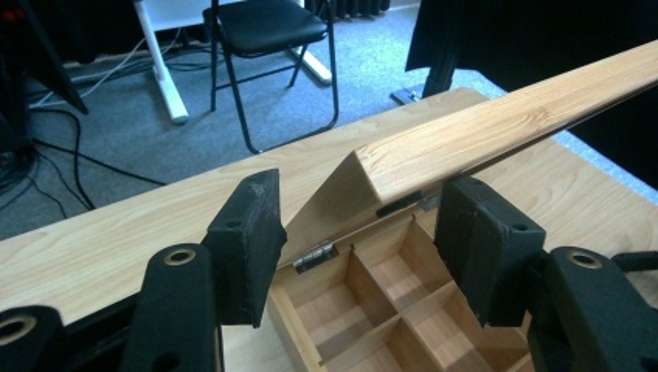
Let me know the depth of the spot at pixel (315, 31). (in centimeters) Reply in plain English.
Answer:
From the viewpoint of this photo, the spot at pixel (315, 31) is 115.7 centimeters away.
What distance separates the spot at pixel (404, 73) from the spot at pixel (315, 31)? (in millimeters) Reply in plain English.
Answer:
The distance of the spot at pixel (404, 73) from the spot at pixel (315, 31) is about 802 millimeters.
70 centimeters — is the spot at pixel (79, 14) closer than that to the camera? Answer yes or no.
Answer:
No
